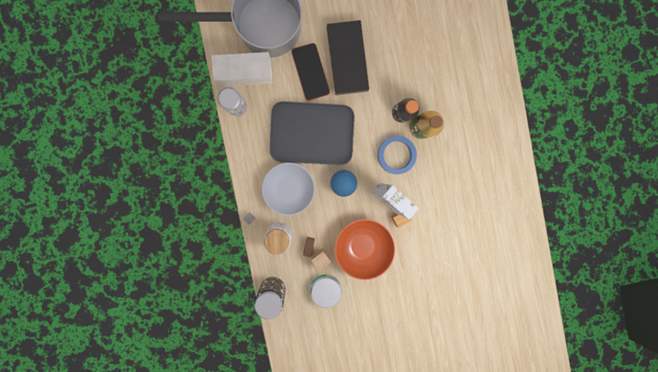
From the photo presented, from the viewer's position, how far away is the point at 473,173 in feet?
3.921

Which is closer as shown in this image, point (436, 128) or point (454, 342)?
point (436, 128)

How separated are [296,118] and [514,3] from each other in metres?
1.320

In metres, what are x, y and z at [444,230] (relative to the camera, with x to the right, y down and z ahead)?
(0.317, 0.123, 1.197)

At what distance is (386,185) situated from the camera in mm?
1063

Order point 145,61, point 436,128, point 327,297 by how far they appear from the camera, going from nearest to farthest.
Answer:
point 436,128 → point 327,297 → point 145,61

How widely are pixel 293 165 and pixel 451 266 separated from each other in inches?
20.30

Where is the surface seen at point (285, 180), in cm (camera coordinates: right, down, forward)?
(-11.5, -1.3, 116.2)

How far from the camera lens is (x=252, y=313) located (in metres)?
1.888

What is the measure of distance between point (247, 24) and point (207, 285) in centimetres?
116.5

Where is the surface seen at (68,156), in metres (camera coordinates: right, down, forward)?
(-1.086, -0.125, 1.817)

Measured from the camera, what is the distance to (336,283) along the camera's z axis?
1149 mm

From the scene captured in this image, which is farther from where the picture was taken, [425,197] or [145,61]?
[145,61]

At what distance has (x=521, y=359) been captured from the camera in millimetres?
1224

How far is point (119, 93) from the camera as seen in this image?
1.819 metres

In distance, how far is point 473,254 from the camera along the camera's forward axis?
120.4 centimetres

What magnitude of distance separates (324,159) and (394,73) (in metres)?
0.299

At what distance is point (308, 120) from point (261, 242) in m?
0.352

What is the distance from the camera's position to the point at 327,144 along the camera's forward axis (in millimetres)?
1165

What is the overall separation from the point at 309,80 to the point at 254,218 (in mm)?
392

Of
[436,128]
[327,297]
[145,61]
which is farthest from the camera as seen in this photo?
[145,61]

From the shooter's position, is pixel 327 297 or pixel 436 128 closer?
pixel 436 128

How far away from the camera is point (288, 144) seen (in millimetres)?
1159
